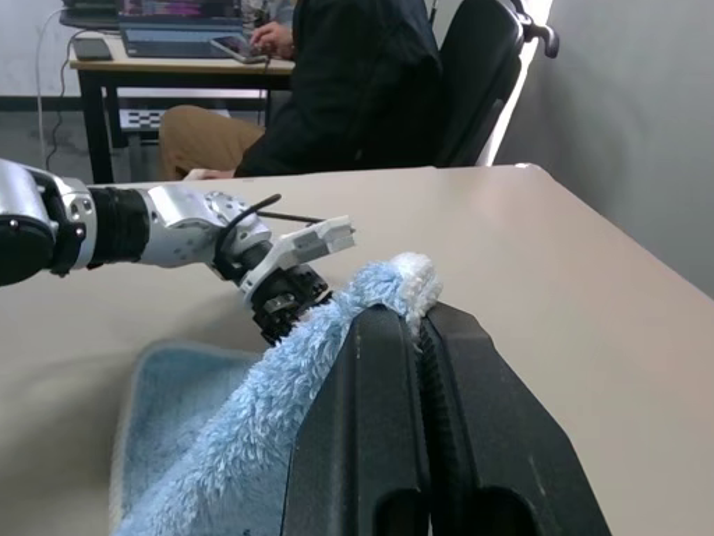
distance from camera to the point at (38, 434): 15.4 inches.
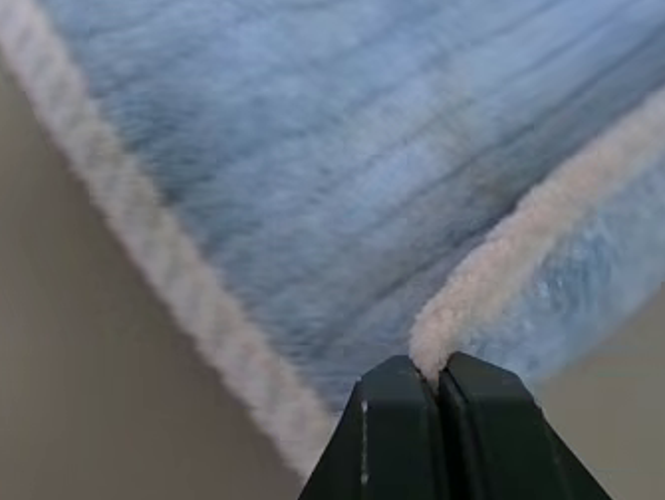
distance from camera to the point at (302, 100): 5.6 inches.
